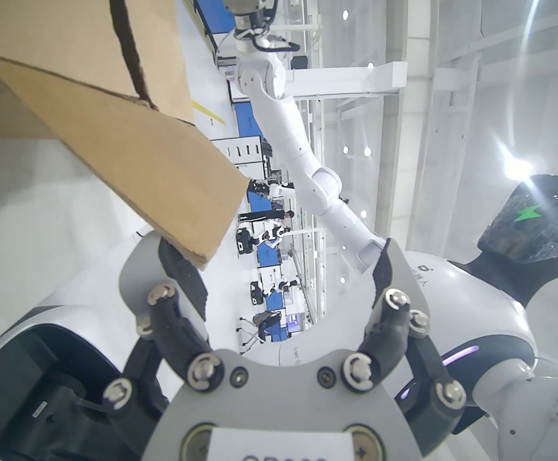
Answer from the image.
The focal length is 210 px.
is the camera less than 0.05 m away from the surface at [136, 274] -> no
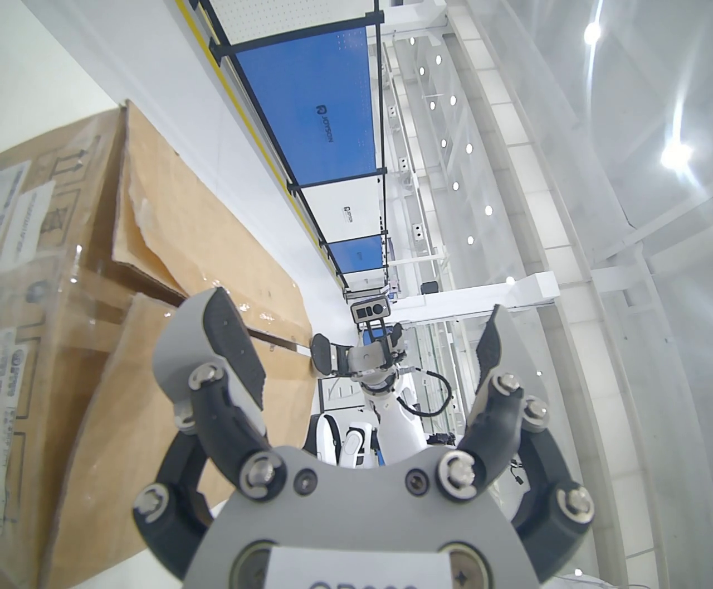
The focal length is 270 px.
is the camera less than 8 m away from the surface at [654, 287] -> yes
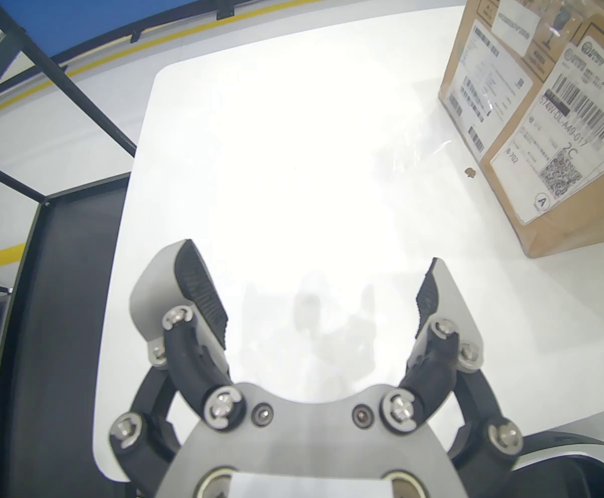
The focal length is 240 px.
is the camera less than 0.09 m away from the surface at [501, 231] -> no
